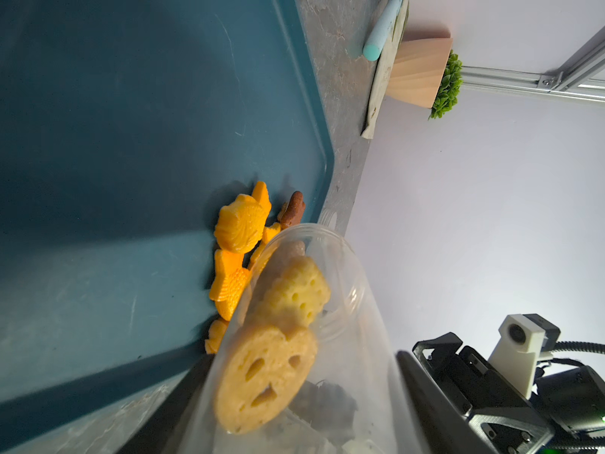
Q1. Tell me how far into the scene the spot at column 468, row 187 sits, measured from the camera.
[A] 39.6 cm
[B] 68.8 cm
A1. B

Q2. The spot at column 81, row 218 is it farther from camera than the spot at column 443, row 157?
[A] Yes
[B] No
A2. B

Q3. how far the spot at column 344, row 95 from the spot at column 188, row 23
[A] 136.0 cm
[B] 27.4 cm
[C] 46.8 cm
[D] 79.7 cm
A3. B

